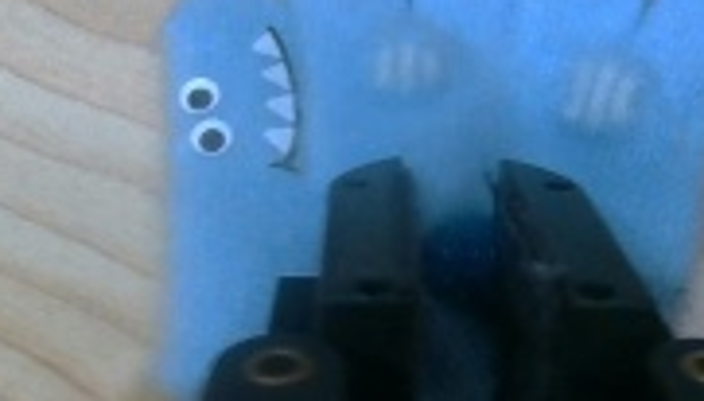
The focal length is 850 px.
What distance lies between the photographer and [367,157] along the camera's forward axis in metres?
0.100

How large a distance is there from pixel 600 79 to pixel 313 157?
3.7 centimetres

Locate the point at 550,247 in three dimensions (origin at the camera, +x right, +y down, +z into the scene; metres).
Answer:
(0.019, 0.004, 0.080)

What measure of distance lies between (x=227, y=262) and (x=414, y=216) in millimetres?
22

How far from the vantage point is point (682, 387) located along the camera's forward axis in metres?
0.066

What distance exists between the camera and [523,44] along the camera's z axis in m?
0.109

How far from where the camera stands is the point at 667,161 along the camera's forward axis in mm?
101

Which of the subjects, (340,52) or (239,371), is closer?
(239,371)

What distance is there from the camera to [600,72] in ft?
0.345

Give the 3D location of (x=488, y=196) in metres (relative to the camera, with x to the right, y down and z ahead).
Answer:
(0.016, 0.000, 0.099)

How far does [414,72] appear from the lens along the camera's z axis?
0.105 m

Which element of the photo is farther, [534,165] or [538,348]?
[534,165]

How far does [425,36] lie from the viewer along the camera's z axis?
4.23 inches

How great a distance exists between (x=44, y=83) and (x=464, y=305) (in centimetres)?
7.3

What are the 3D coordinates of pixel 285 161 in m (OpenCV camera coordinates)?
(-0.008, -0.005, 0.100)

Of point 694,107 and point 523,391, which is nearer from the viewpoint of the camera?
point 523,391

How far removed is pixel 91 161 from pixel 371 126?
0.147ft

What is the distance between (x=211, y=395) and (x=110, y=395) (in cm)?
4.7

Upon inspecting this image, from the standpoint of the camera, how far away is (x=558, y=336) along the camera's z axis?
0.073 meters

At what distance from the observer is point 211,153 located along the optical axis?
0.101 m
